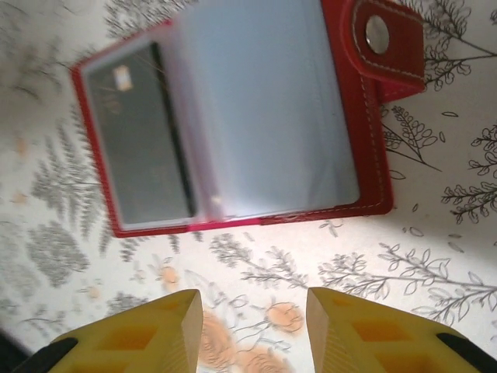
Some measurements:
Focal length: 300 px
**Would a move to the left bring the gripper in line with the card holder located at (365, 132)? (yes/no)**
no

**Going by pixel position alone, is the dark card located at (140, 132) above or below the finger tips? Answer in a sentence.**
The dark card located at (140, 132) appears above the finger tips in the picture.

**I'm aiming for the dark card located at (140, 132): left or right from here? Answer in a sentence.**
The answer is left.

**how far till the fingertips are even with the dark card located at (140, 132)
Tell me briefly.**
Around 8.2 centimeters forward.

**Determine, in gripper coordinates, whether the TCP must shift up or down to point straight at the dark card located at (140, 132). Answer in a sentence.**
The gripper should go up.

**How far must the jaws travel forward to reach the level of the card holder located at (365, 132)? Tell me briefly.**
Approx. 4.2 centimeters.

